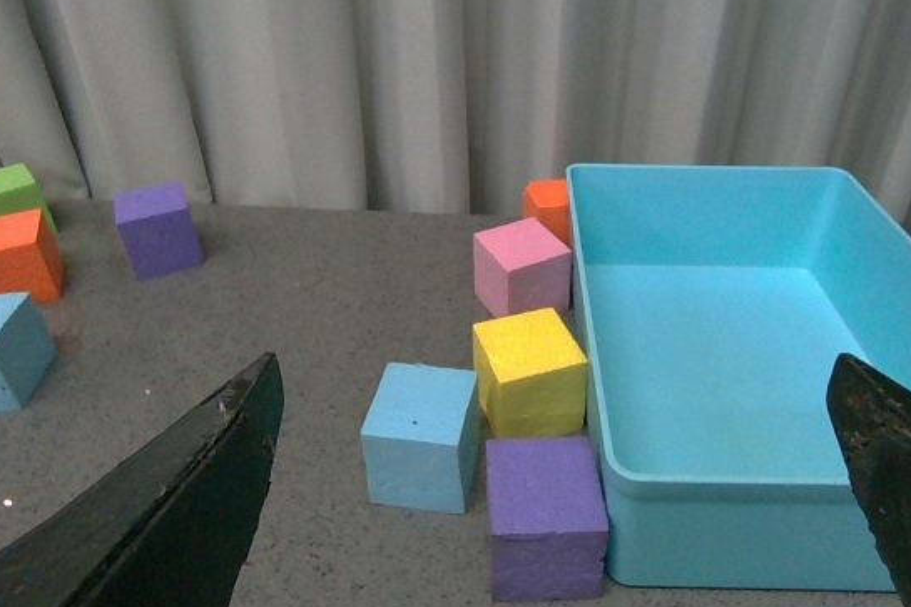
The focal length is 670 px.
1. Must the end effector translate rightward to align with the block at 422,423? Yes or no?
no
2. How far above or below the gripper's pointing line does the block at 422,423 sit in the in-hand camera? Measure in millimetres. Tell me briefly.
223 mm down.
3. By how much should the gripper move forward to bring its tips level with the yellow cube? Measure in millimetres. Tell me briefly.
It's 247 mm.
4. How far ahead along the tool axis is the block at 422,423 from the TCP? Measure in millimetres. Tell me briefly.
Around 198 mm forward.
